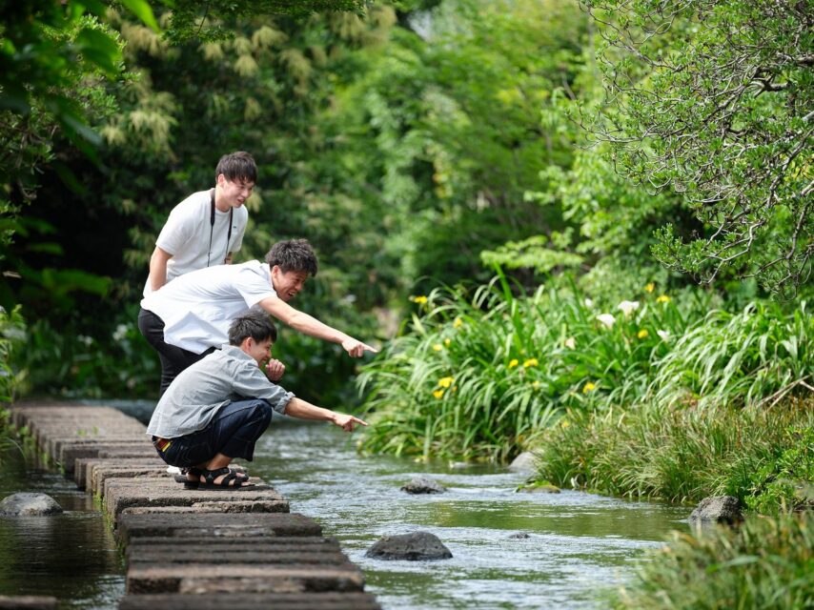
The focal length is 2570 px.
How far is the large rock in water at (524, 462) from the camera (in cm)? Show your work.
Opposite edges: (509, 465), (536, 465)
Physical size ≈ 22.7 cm
Apparent size = 536 - 509 = 27 px
Depth = focal length × physical size / apparent size = 2570 × 22.7 / 27 = 2160.7 cm
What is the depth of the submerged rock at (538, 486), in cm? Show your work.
Opposite edges: (516, 488), (560, 489)
Physical size ≈ 31.4 cm
Apparent size = √((560 - 516)² + (489 - 488)²) = 44 px
Depth = focal length × physical size / apparent size = 2570 × 31.4 / 44 = 1834.0 cm
